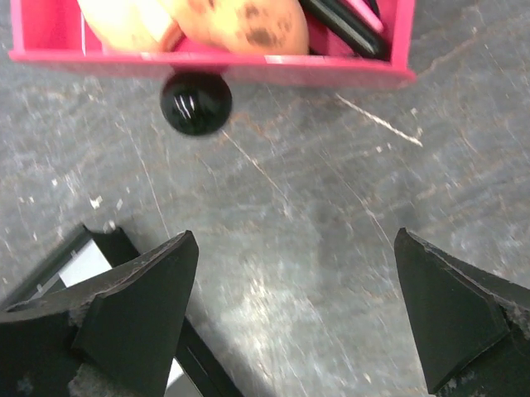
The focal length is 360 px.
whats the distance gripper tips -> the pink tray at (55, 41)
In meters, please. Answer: About 0.144 m
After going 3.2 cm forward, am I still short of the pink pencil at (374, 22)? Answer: Yes
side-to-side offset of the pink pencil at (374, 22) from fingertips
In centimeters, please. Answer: 3.0 cm right
